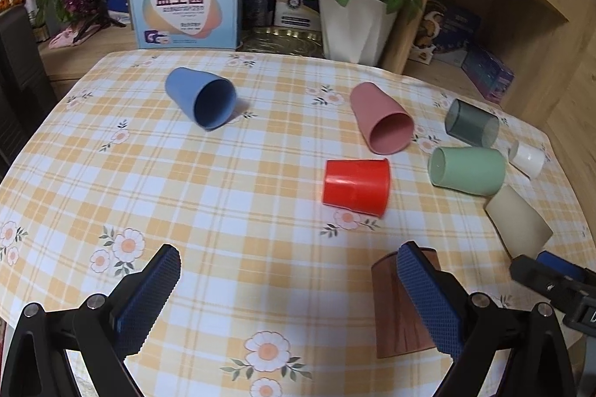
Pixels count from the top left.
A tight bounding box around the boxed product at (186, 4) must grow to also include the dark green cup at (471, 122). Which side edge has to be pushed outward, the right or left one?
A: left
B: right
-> B
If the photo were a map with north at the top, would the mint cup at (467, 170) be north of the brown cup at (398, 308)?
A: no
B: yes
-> B
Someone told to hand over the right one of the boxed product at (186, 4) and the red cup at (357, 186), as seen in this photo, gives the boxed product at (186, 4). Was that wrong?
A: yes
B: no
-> A
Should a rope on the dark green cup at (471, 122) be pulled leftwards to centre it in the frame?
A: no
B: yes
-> B
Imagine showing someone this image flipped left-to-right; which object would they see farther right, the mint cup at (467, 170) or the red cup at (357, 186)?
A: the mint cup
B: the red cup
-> B
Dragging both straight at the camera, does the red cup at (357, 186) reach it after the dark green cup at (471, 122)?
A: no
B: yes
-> A
